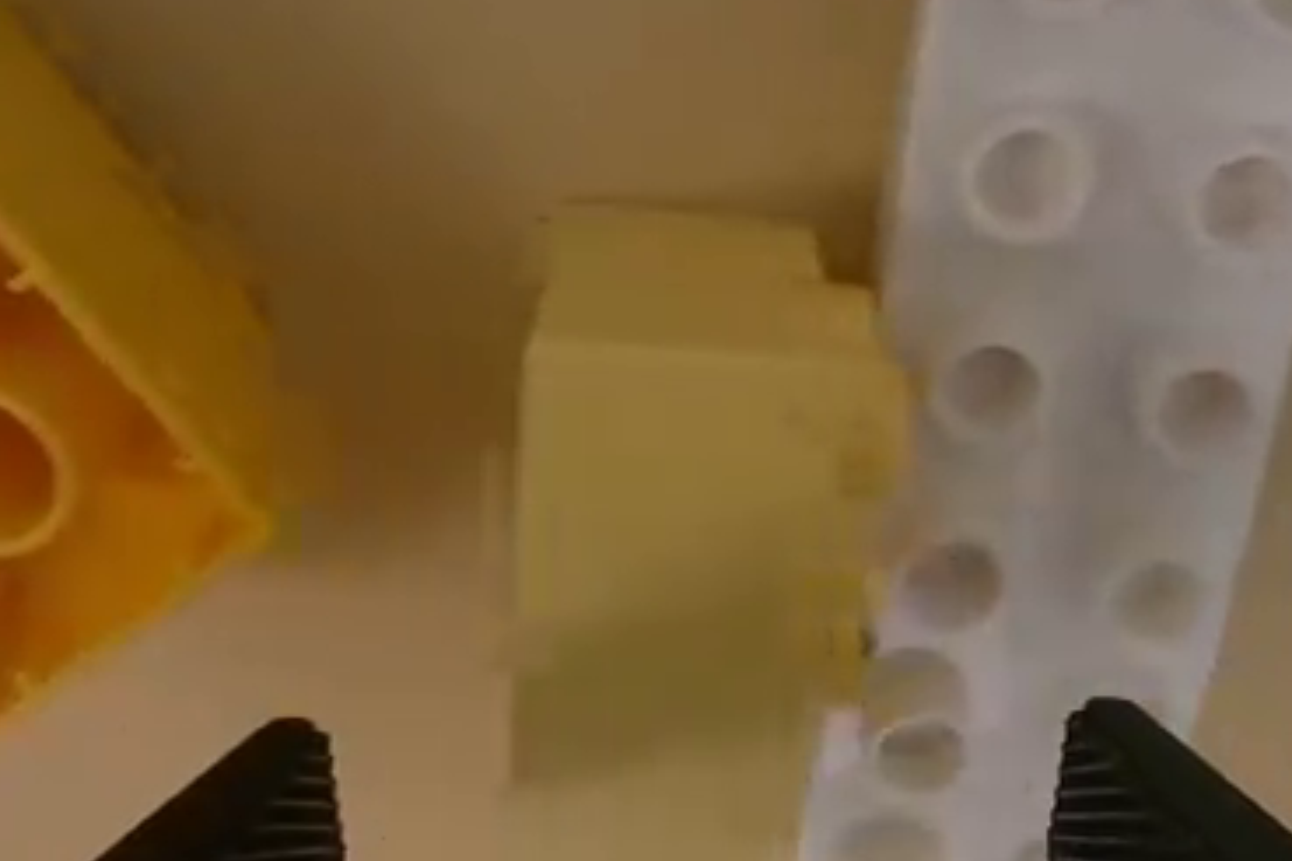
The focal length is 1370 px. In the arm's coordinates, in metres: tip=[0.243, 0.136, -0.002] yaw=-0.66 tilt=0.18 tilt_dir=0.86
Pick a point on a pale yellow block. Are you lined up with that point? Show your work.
Pale yellow block: pixel (684, 561)
Where the gripper would land: (702, 789)
Offset right in the image ~ -0.001 m
Offset up in the image ~ 0.018 m
Image right, in the arm's axes = (cos(yaw), sin(yaw)) = (cos(-0.66), sin(-0.66)) = (0.790, -0.613)
Image up, in the arm's axes = (-sin(yaw), cos(yaw)) = (0.613, 0.790)
Move = offset right * image right + offset up * image up = -0.001 * (0.790, -0.613) + 0.018 * (0.613, 0.790) = (0.010, 0.015) m
Target = tip + move = (0.243, 0.136) + (0.010, 0.015) = (0.253, 0.151) m
Distance to move = sqrt(0.010**2 + 0.015**2) = 0.018 m
Lined up (within 0.02 m)? 0.018 < 0.02, so yes
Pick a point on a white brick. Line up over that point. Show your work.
White brick: pixel (1125, 211)
Where the gripper would land: (702, 789)
Offset right in the image ~ 0.033 m
Offset up in the image ~ 0.037 m
Image right, in the arm's axes = (cos(yaw), sin(yaw)) = (cos(-0.66), sin(-0.66)) = (0.790, -0.613)
Image up, in the arm's axes = (-sin(yaw), cos(yaw)) = (0.613, 0.790)
Move = offset right * image right + offset up * image up = 0.033 * (0.790, -0.613) + 0.037 * (0.613, 0.790) = (0.049, 0.009) m
Target = tip + move = (0.243, 0.136) + (0.049, 0.009) = (0.292, 0.145) m
Distance to move = sqrt(0.049**2 + 0.009**2) = 0.050 m
Lined up to begin with (within 0.02 m)? 0.050 >= 0.02, so no
